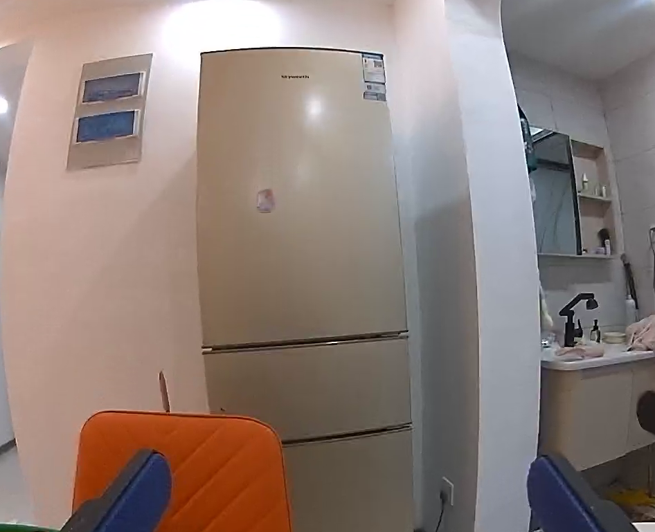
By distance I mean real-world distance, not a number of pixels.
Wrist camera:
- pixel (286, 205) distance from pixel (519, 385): 87.4 centimeters.
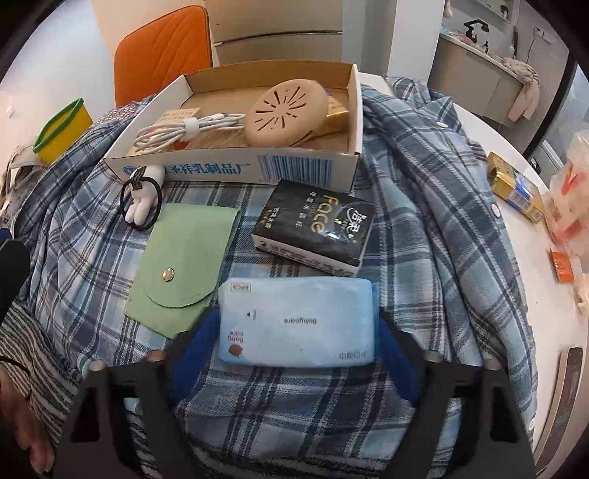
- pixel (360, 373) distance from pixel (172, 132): 22.8 centimeters.
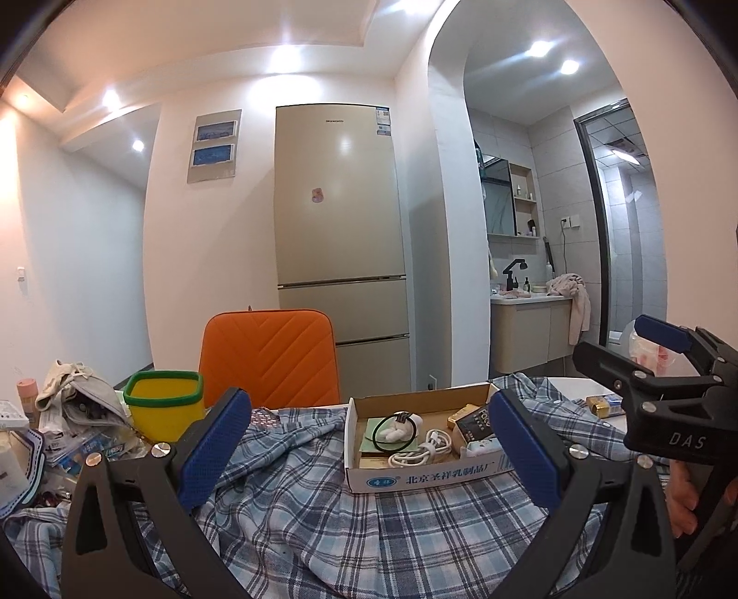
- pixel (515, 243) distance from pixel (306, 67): 196.4 centimeters.
